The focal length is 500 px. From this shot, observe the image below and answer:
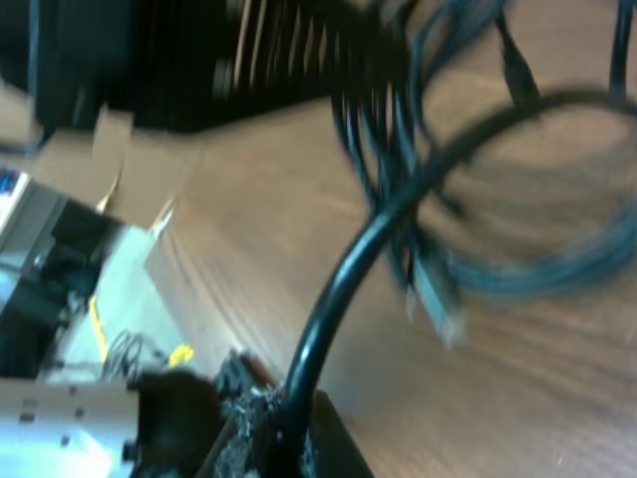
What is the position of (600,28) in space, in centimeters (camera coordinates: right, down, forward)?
(22.2, -16.6, 39.9)

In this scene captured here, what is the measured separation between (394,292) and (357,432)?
12.1cm

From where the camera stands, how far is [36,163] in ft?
2.489

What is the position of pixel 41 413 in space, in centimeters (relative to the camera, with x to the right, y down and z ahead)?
(-17.2, 10.8, 30.5)

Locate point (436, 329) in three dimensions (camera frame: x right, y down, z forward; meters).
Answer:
(0.093, 0.071, 0.403)

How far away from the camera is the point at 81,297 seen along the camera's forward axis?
12.375ft

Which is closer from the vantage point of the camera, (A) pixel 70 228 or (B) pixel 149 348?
(B) pixel 149 348

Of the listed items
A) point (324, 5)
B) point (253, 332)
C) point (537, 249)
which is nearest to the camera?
point (324, 5)

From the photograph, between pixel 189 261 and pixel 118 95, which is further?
pixel 189 261

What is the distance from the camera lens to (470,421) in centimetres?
35.4

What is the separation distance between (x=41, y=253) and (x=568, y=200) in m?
3.863

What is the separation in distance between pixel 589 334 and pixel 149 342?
2661 millimetres

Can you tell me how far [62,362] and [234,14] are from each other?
4.023 meters

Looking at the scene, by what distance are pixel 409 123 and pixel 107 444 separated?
0.278m

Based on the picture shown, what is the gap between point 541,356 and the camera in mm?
336

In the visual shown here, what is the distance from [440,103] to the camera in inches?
19.63

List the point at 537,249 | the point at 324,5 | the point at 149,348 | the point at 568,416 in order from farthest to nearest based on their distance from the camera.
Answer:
the point at 149,348, the point at 537,249, the point at 568,416, the point at 324,5

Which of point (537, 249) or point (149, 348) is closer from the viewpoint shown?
point (537, 249)

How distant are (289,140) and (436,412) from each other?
42.7cm

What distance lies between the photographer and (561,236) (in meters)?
0.357

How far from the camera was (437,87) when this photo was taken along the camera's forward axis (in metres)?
0.511

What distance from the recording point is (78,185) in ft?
2.634

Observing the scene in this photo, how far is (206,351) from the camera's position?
2.073 feet
